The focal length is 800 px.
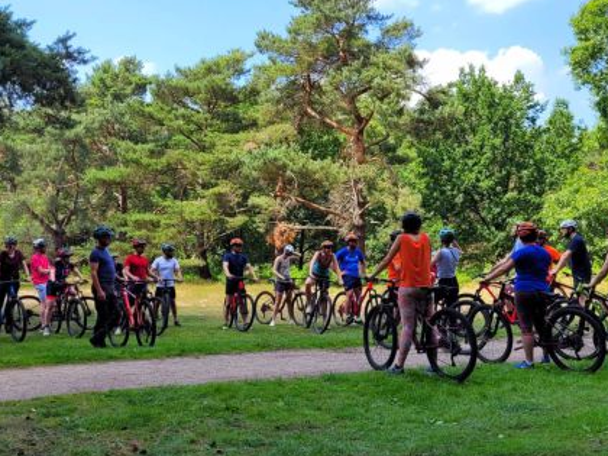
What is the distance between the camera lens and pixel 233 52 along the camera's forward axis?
44.7m

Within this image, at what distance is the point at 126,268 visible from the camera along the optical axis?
1379 cm

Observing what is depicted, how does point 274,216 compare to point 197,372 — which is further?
point 274,216

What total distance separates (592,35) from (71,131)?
24.6 meters

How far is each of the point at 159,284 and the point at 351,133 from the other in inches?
908

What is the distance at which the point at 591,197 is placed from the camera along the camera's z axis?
3189 centimetres

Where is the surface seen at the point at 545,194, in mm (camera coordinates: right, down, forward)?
(12556, -1736, 42123)

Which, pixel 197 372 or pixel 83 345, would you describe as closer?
pixel 197 372

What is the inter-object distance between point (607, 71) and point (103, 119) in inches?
1041

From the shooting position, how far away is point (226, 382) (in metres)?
8.07

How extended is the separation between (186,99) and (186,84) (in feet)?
5.27

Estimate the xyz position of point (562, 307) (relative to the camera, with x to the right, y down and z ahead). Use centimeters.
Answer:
(292, 90, 913)

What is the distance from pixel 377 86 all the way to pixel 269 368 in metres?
24.8

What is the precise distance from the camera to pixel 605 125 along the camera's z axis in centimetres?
3378

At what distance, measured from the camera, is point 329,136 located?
47.0 metres

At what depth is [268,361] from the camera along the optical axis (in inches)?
410

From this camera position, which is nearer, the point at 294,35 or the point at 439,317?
the point at 439,317

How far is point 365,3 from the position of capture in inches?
1382

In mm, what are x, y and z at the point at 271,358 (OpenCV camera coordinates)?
(-442, 1761, 10767)

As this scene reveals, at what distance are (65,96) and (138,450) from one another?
15.2 meters

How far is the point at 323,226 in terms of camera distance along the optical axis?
1579 inches

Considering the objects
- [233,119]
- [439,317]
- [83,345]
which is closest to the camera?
[439,317]

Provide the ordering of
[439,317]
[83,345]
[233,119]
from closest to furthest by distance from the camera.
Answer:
[439,317] < [83,345] < [233,119]
